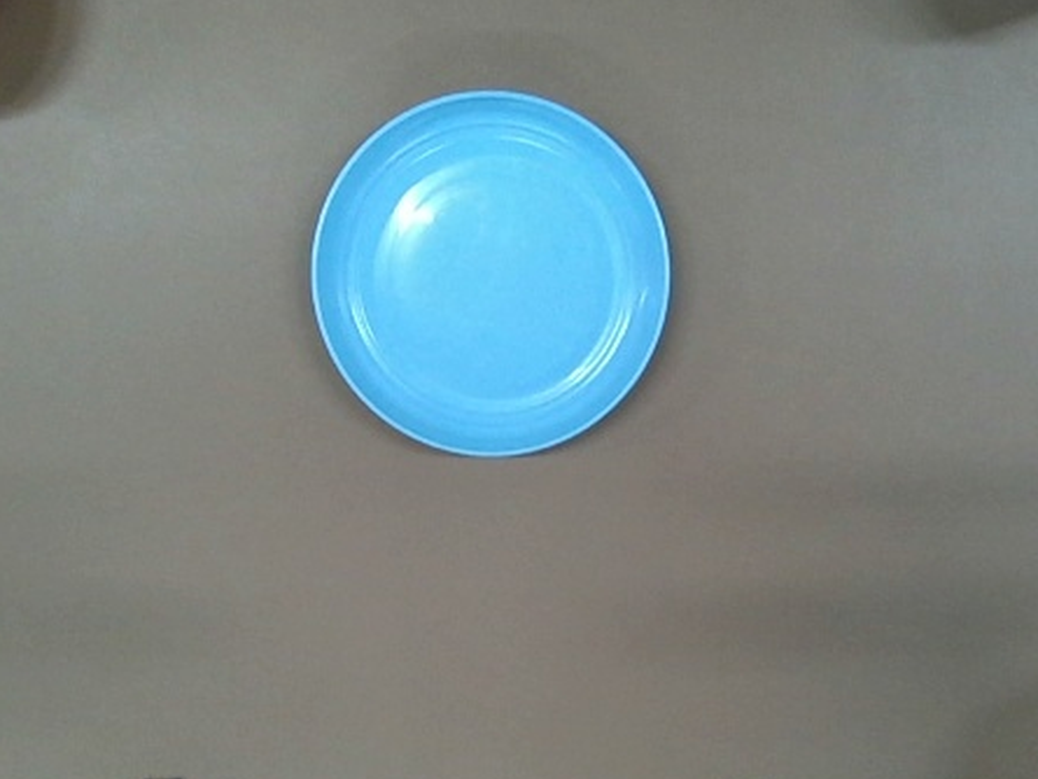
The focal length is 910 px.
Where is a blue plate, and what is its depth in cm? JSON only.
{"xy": [493, 264], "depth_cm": 51.3}
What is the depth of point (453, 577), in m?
0.560
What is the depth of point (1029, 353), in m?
0.525
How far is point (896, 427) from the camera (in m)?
0.536
